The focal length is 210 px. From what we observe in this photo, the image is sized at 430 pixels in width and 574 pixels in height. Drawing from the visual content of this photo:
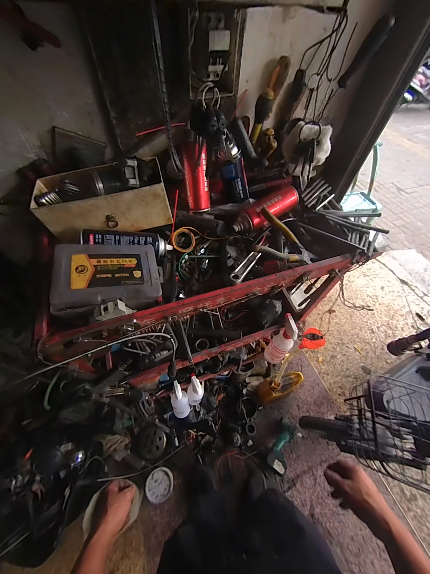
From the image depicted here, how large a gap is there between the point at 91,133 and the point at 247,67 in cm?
34.9

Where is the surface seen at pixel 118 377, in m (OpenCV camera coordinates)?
(-0.216, 0.203, 0.475)

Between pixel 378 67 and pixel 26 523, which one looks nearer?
pixel 378 67

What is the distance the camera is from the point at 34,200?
0.392 meters

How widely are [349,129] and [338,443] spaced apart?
1269mm

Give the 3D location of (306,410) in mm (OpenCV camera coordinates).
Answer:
(524, 707, 1218)

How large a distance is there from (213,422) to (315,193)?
116.9cm

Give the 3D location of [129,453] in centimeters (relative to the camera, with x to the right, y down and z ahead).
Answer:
(-41.9, 81.7, 104.4)

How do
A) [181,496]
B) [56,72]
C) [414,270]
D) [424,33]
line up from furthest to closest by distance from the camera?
[414,270]
[181,496]
[424,33]
[56,72]

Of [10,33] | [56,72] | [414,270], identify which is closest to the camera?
[10,33]

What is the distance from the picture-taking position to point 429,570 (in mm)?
302

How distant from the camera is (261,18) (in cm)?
38.5

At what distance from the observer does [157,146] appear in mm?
460

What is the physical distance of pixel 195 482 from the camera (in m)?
1.016

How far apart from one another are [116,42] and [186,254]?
369mm

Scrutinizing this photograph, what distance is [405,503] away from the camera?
100.4 centimetres

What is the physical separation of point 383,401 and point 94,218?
1.170 metres

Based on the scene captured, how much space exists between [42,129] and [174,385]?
2.809 feet

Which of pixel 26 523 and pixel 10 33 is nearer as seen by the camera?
pixel 10 33

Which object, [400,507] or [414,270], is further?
[414,270]

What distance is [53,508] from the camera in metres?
0.818

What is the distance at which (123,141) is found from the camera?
451 millimetres

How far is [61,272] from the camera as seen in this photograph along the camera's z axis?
333 mm
